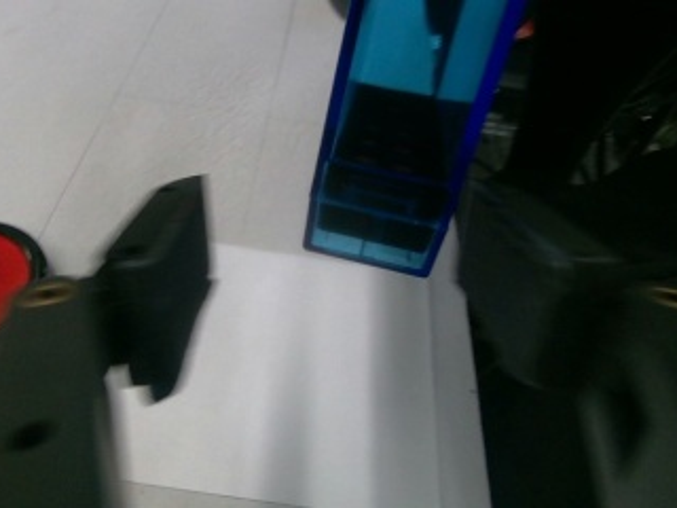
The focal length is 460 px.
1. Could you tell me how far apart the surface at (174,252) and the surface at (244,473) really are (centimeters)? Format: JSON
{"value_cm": 11.0}
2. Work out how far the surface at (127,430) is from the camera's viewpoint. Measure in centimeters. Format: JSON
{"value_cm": 16.2}
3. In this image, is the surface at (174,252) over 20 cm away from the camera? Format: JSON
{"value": false}
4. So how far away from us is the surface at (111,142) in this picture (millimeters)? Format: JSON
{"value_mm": 241}
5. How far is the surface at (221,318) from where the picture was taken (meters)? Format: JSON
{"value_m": 0.194}
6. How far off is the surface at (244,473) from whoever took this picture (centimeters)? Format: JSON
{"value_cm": 16.1}
